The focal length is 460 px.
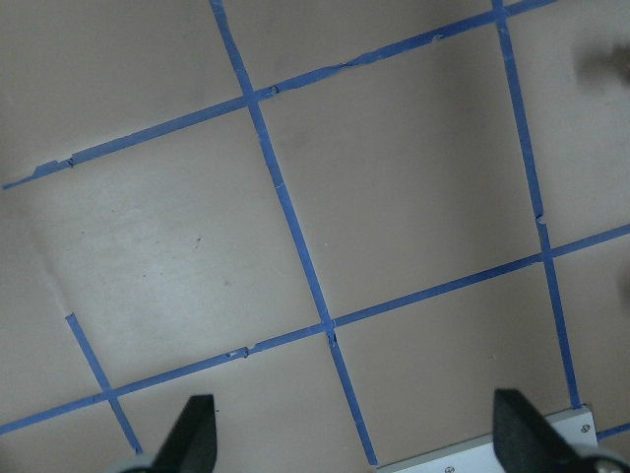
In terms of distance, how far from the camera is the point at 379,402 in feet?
1.674

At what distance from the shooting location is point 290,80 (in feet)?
1.378

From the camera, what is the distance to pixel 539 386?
1.684 feet

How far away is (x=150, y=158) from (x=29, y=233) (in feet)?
0.468

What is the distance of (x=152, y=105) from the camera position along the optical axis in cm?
42.1

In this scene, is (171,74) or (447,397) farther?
(447,397)

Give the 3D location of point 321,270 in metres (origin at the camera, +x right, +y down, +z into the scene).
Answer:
(0.004, 0.035, 0.468)

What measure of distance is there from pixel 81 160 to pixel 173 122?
95 mm

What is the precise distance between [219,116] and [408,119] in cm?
17.7

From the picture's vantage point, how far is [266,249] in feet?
1.509

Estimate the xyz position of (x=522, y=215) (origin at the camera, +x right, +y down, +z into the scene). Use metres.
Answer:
(0.207, -0.021, 0.462)

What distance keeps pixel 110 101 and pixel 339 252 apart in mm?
257

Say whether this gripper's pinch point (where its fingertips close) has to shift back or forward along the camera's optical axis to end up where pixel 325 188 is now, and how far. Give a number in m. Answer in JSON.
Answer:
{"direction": "forward", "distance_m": 0.287}

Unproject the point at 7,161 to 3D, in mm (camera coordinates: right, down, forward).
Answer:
(-291, -71, 428)

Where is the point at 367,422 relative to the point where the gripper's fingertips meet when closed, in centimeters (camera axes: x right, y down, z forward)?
(4.5, 15.2, 35.6)

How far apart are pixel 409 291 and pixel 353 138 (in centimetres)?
16.8

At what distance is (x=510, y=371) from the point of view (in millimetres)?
507

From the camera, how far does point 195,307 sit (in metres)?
0.472

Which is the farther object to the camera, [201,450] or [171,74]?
[171,74]

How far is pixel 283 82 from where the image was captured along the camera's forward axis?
16.55 inches

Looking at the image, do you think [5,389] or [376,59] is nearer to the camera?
[376,59]

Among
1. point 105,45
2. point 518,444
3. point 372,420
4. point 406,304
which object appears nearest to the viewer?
point 518,444

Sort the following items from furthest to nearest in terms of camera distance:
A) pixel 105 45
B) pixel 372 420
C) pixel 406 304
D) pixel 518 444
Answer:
pixel 372 420, pixel 406 304, pixel 105 45, pixel 518 444

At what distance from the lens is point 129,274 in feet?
1.511

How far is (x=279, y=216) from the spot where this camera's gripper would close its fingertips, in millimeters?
306

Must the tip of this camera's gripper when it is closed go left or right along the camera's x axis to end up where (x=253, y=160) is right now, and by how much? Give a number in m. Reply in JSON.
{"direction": "left", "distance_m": 0.072}

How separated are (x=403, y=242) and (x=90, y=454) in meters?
0.419
